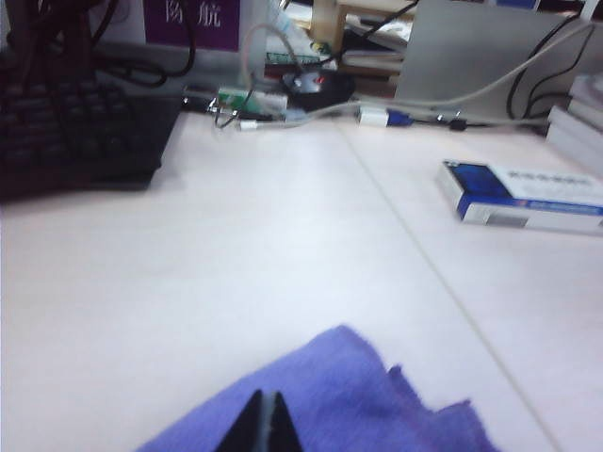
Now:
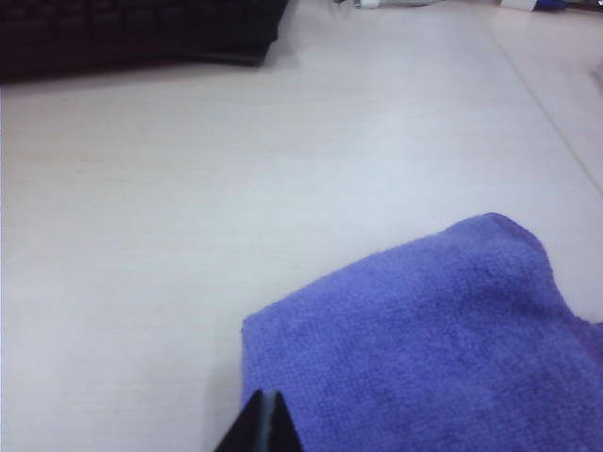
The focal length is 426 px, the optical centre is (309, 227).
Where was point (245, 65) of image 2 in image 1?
[131, 190]
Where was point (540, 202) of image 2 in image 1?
[396, 299]
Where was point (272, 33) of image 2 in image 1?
[156, 161]
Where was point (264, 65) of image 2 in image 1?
[150, 188]
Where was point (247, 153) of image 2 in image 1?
[131, 280]
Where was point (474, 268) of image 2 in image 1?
[325, 382]
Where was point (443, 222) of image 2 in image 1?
[316, 328]
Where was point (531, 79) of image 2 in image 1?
[386, 188]
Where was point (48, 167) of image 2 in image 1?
out of view
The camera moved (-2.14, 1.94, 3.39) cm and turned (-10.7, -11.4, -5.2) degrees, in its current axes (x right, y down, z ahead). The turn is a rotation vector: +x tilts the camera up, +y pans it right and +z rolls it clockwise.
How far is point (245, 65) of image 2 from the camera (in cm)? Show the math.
Match in image 1: (131, 190)
Lens distortion: small
With the camera's turn undone = (131, 190) rotated by (10.7, 11.4, 5.2) degrees = (227, 100)
Shift in y = 100 - 65 = 35 px
Pixels from centre = 100 - 227 = -127 px
Depth = (focal length * move down - pixels from centre * move ahead) / shift = (426 * 1.94 - (-127) * 3.39) / 35 = (826.44 - (-430.53)) / 35 = 1256.97 / 35 = 35.9 cm
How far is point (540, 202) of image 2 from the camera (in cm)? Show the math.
Match in image 1: (396, 299)
Lens distortion: small
With the camera's turn undone = (396, 299) rotated by (10.7, 11.4, 5.2) degrees = (483, 232)
Shift in x = 483 - 540 = -57 px
Pixels from centre = 483 - 309 = 174 px
Depth = (focal length * move right - pixels from centre * move ahead) / shift = (426 * (-2.14) - 174 * 3.39) / (-57) = (-911.64 - 589.86) / (-57) = -1501.5 / (-57) = 26.3 cm
